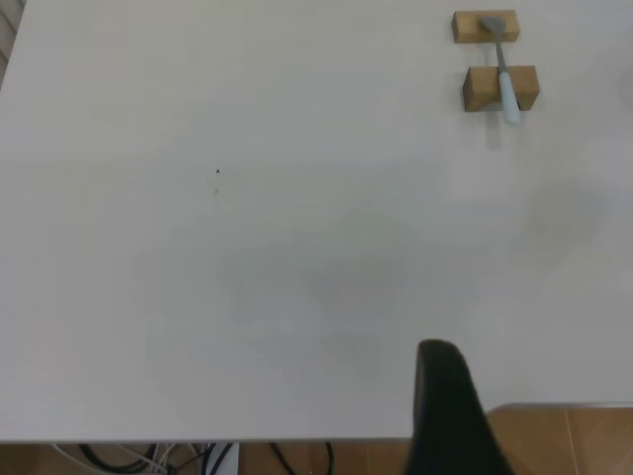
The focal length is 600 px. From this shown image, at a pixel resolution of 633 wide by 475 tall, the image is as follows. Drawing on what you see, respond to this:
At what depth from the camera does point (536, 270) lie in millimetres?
522

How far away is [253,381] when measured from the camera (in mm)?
484

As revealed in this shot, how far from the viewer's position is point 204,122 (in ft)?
1.935

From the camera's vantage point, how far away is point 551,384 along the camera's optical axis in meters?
0.481

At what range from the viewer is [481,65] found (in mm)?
616

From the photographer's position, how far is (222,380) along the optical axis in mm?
485

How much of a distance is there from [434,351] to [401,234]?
42.4 cm

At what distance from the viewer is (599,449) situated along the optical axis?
120.2cm

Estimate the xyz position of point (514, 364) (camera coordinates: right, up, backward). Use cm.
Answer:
(15.3, -9.6, -48.8)

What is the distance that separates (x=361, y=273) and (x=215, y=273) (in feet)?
0.415

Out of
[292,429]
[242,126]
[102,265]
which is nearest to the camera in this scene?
[292,429]

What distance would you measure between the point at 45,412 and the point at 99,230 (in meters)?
0.159

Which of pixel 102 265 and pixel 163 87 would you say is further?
pixel 163 87

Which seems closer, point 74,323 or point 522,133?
point 74,323

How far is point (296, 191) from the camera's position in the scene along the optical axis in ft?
1.826

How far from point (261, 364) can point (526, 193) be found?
282 mm

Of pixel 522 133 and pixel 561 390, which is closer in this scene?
pixel 561 390

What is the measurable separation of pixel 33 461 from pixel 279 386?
3.270ft

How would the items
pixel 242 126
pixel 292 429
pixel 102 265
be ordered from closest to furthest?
pixel 292 429
pixel 102 265
pixel 242 126

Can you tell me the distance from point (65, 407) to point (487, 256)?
36.6 cm

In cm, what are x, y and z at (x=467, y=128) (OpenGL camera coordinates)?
(13.8, 11.2, -58.4)

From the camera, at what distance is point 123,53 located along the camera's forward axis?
0.626 meters

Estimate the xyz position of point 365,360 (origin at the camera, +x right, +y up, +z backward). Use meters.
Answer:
(0.034, -0.094, -0.490)
